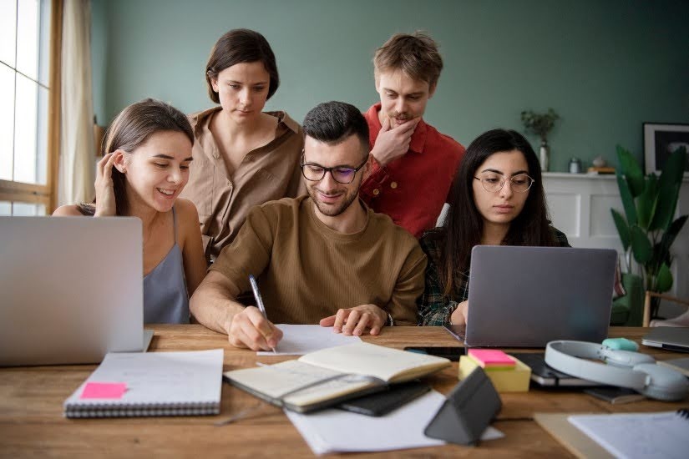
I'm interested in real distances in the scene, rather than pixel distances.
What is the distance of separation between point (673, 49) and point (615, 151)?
47.0 inches

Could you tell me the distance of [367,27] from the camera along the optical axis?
5.28m

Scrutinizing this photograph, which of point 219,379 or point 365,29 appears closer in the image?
point 219,379

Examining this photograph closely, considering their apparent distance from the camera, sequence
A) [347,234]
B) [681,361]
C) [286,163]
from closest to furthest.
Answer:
[681,361]
[347,234]
[286,163]

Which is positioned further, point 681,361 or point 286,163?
point 286,163

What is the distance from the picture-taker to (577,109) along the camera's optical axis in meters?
5.57

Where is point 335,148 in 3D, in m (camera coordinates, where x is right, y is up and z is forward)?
(-0.03, 0.25, 1.74)

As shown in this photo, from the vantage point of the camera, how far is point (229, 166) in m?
2.25

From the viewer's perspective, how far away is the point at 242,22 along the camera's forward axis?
5.09 m

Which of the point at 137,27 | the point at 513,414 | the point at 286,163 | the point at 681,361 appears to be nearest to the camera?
the point at 513,414

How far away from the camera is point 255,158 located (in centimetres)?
224

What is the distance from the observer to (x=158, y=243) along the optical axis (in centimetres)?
177

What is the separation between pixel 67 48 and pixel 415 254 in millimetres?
3670

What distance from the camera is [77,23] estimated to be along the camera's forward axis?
14.2 ft

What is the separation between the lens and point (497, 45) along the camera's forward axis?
543cm

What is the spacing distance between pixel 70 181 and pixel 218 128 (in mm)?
2419

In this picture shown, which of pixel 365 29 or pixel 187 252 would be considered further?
pixel 365 29

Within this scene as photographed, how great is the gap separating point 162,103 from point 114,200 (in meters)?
0.35

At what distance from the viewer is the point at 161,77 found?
498 centimetres

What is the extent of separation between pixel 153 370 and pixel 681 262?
5.87m

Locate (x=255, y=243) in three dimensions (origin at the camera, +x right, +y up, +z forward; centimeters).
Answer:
(-27, -4, 174)

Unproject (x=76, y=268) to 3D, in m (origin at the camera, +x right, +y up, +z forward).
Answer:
(-0.50, -0.07, 1.06)

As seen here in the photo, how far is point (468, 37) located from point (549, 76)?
0.89m
